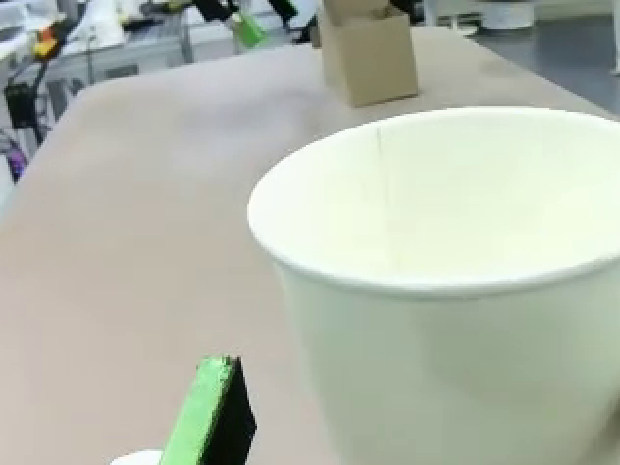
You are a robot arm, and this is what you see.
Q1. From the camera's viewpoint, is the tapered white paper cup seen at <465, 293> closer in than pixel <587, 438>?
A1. yep

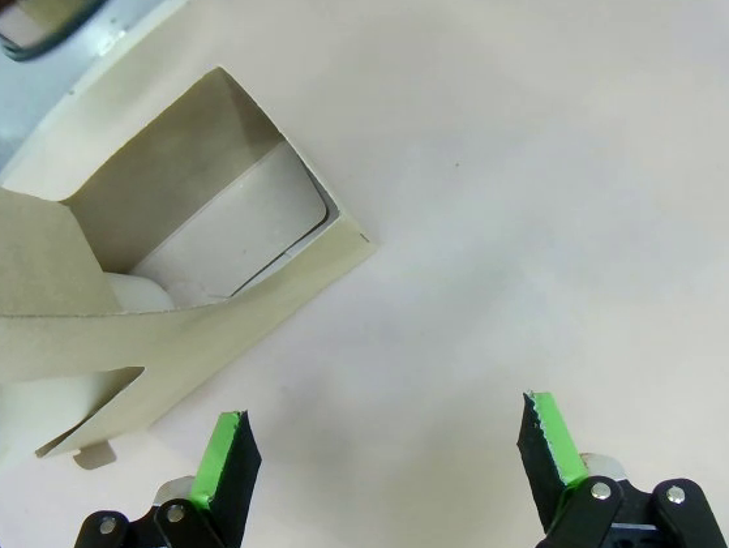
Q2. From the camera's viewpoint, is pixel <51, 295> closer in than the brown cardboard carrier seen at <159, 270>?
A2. yep

